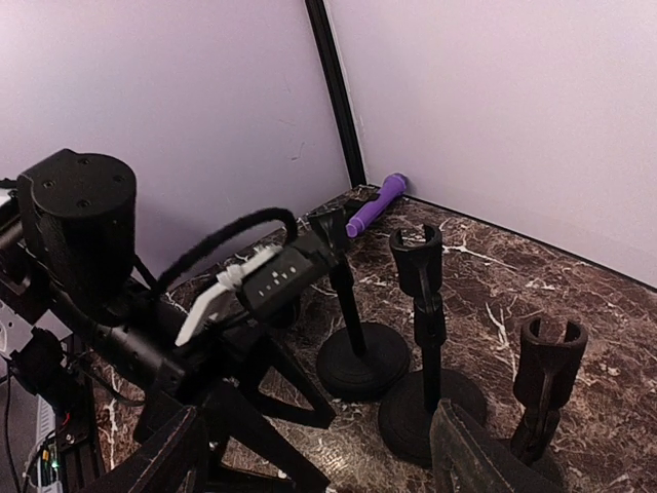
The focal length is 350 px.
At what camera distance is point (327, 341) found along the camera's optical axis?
43.2 cm

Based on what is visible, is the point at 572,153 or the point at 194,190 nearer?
the point at 572,153

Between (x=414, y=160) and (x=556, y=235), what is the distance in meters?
0.33

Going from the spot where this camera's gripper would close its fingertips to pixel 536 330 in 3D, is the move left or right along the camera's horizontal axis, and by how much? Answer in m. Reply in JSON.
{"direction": "right", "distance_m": 0.128}

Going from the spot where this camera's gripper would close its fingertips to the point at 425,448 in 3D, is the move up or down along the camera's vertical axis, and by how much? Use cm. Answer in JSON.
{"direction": "down", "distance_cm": 13.5}

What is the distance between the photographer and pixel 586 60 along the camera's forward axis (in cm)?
31.9

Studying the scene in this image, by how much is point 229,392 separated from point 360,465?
223 mm

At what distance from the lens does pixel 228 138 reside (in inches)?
26.67

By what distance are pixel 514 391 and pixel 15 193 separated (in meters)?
0.36

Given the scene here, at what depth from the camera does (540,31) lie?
0.35 metres

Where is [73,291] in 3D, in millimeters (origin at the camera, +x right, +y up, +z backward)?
(-141, -25, -168)

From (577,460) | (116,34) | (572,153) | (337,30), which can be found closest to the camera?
(577,460)

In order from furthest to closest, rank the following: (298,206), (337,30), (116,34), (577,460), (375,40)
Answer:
(298,206), (337,30), (375,40), (116,34), (577,460)

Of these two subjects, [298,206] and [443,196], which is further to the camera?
[298,206]

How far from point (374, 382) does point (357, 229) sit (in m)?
0.29

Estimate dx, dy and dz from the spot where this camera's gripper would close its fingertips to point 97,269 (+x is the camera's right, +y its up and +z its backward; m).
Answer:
(-0.115, 0.041, -0.063)

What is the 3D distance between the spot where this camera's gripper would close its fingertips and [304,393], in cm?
15.3

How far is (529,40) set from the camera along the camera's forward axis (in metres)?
0.37

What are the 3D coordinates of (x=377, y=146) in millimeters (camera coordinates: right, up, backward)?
(133, 231, -774)

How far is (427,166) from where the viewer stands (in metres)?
0.68

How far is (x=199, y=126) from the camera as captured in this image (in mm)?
635

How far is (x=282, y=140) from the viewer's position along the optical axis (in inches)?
29.40

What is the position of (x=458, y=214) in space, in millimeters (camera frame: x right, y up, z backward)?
(277, 66, -661)

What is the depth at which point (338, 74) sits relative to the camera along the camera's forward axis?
2.423 feet

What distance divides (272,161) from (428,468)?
2.140 feet

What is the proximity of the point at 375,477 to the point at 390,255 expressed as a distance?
36.2 cm
